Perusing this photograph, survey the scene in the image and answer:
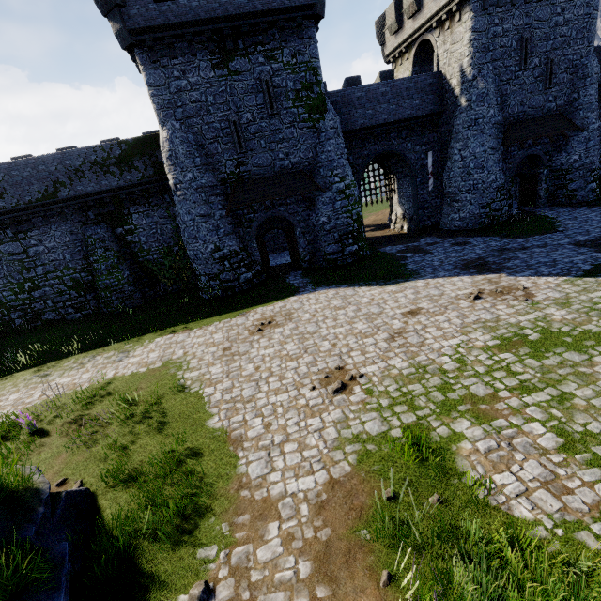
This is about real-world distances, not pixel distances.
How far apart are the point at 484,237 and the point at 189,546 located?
72.1 feet

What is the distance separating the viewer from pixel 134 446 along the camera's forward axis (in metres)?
7.96

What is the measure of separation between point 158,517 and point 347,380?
5309 millimetres

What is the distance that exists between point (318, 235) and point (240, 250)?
211 inches

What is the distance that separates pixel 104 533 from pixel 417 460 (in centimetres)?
585

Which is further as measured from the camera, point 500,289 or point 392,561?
point 500,289

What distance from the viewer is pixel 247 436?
24.5ft

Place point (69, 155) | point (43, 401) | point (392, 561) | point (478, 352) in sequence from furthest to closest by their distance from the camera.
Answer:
point (69, 155), point (43, 401), point (478, 352), point (392, 561)

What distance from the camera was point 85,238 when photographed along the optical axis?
20.0m

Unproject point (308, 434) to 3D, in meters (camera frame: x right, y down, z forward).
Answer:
(0.19, 3.18, 7.14)

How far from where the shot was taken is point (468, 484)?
17.5 feet

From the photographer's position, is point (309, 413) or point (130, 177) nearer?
point (309, 413)

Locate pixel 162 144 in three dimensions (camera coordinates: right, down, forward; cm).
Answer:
(-775, -880, 1692)

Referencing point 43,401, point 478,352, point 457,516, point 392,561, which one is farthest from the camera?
point 43,401

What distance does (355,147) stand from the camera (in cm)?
2259

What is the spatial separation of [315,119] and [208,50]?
6708 millimetres

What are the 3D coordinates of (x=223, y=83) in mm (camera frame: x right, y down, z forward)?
(-4318, -12118, 16750)

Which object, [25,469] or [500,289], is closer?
[25,469]

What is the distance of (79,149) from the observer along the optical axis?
60.2ft

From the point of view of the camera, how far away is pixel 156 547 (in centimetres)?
536

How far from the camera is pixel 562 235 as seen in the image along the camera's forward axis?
16.9 meters

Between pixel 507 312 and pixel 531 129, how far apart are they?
18.9 metres

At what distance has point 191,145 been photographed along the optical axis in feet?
56.2
